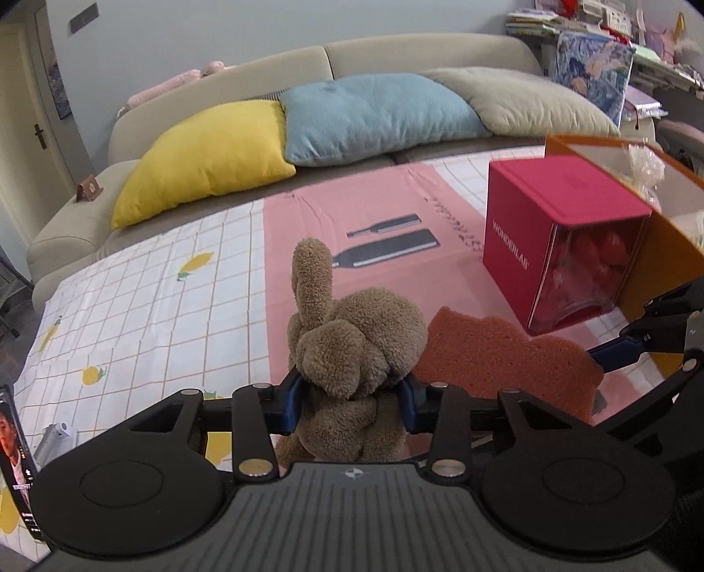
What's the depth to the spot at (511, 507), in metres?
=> 0.04 metres.
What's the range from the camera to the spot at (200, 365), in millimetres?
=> 301 millimetres.
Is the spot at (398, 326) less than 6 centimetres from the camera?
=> No.
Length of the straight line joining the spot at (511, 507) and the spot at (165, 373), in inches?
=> 14 inches.
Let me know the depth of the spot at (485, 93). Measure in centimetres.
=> 60 centimetres.
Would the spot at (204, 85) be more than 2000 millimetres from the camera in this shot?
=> No.
